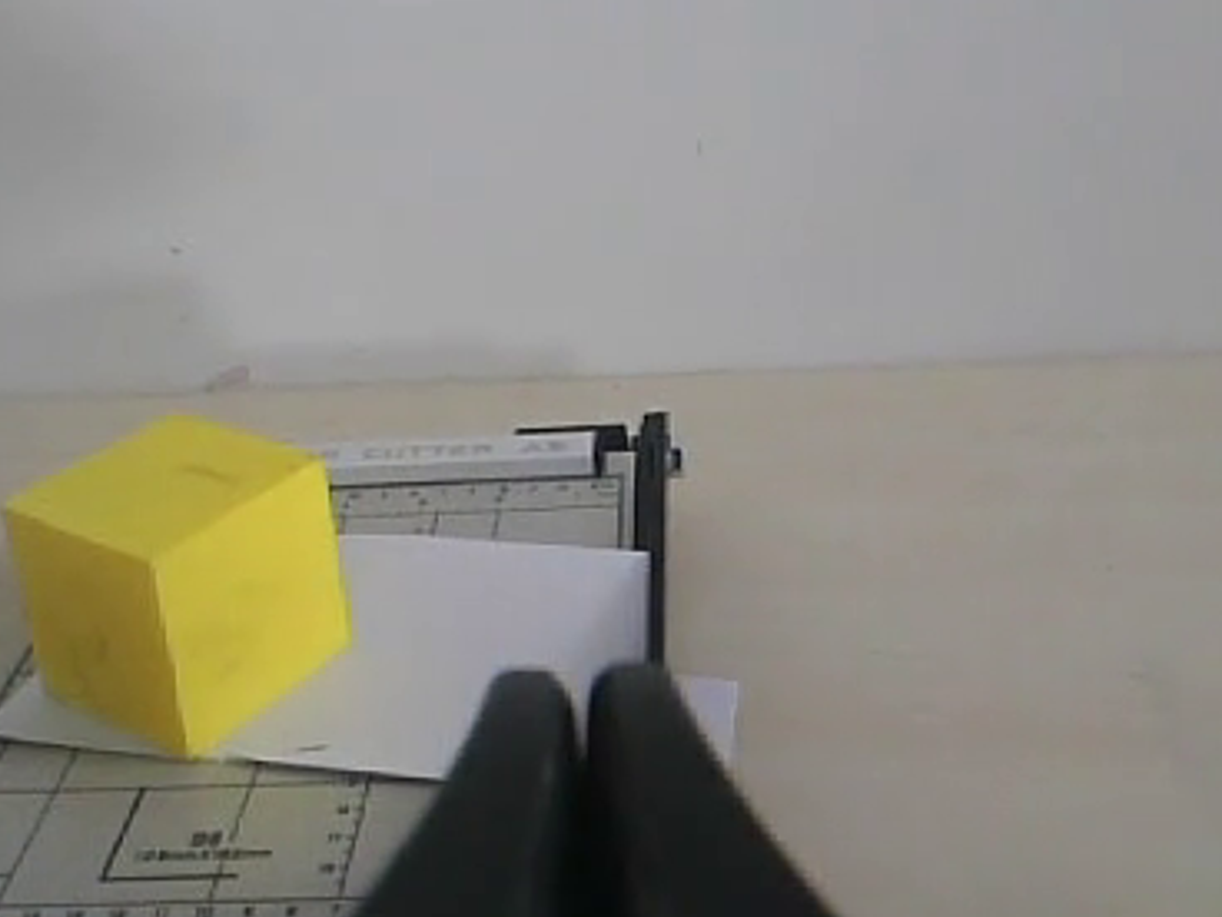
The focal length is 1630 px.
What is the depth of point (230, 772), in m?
0.419
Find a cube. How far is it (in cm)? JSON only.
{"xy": [180, 549], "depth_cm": 40.3}
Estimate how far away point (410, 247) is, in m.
0.683
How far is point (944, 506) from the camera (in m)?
0.584
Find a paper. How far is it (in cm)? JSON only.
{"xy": [453, 612], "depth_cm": 47.4}
